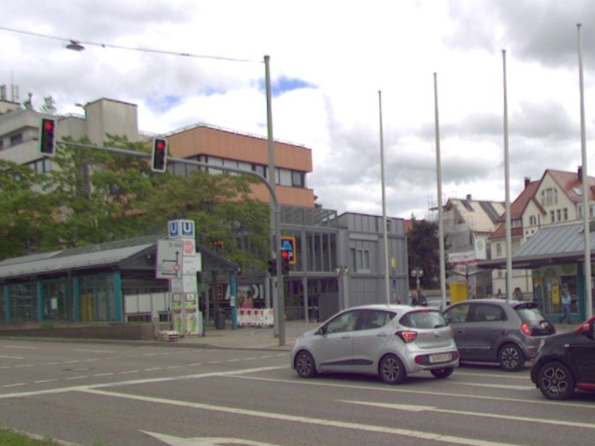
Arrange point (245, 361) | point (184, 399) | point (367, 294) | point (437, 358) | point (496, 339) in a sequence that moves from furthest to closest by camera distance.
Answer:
point (367, 294) → point (245, 361) → point (496, 339) → point (437, 358) → point (184, 399)

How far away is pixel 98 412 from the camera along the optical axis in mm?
10760

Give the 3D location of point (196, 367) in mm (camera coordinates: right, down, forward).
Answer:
(-2533, 3592, 18936)

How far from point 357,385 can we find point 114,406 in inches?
174

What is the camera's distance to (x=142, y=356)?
2421 centimetres

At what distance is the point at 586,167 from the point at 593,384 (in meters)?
9.10

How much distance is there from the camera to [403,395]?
38.6ft

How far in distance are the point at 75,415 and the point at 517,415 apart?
6110 millimetres

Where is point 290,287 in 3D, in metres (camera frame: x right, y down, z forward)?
(-0.47, 5.39, 62.71)

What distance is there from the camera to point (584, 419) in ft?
28.5

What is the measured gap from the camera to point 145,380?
15.8 metres

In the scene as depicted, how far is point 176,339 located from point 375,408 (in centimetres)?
1952

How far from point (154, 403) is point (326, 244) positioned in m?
48.8

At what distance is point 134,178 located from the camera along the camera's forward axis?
56.0m

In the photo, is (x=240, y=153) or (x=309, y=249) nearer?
(x=309, y=249)

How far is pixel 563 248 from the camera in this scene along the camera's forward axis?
32.3 meters

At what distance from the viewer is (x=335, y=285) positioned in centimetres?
5924

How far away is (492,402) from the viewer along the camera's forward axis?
412 inches

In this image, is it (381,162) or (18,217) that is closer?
(381,162)

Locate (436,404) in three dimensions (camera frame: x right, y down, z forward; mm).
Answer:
(2068, 2634, 10623)

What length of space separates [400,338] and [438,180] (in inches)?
377

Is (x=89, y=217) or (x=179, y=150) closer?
(x=89, y=217)

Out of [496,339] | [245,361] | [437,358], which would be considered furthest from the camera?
[245,361]
